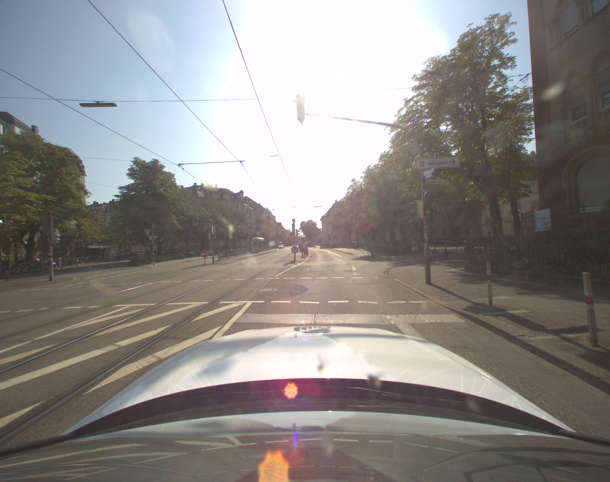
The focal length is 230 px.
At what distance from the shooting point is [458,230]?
47.5 meters

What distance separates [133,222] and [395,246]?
34.3 m

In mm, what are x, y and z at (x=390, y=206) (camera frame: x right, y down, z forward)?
(8815, -3620, 24862)

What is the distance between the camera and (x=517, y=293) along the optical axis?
221 inches

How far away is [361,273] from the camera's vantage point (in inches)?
432

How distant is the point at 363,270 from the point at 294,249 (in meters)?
9.00

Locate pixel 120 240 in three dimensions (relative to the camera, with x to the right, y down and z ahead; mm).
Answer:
(-37847, 258, 45733)

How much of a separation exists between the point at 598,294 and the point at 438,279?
11.8 feet

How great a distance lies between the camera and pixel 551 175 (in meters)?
11.2

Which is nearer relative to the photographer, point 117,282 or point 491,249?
point 491,249

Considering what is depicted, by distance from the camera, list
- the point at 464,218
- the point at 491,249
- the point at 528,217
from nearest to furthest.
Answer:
the point at 491,249
the point at 528,217
the point at 464,218

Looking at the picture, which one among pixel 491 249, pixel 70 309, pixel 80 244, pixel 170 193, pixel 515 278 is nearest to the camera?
pixel 70 309

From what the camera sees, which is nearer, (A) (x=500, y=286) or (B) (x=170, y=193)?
(A) (x=500, y=286)

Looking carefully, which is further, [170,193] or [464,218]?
[464,218]

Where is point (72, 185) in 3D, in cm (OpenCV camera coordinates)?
(-2742, -621, 2639)

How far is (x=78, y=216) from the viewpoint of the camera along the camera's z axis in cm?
2839

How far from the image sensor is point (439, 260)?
14.9 metres

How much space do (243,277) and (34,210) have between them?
2309 centimetres

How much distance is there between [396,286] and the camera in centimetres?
763

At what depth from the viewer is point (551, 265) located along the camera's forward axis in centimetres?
661

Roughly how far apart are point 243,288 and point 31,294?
375 inches

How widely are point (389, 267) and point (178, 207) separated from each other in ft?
100

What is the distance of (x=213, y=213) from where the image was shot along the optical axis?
4873 cm
